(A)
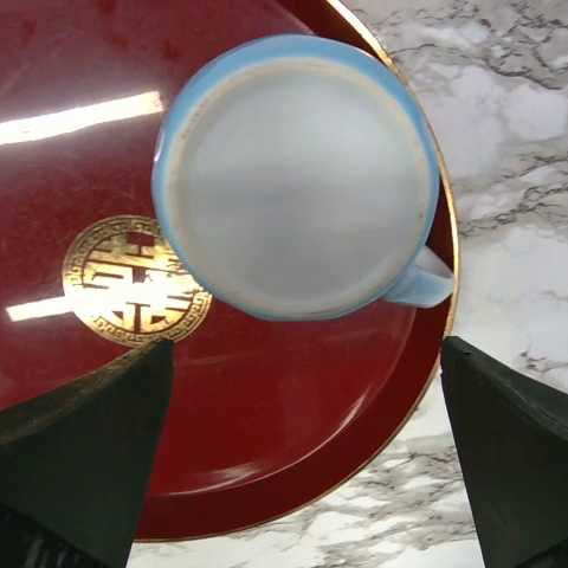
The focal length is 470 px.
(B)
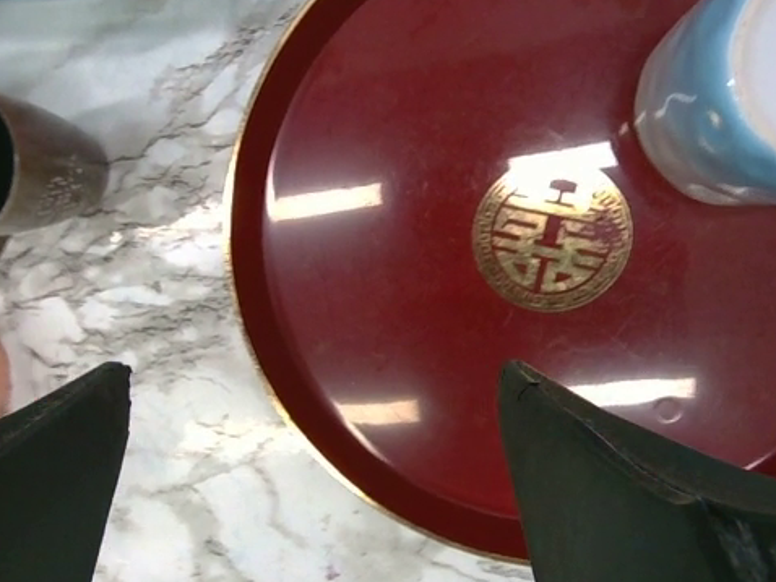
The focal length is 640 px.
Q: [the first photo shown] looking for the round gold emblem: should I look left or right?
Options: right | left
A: left
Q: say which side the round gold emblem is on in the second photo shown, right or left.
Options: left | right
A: right
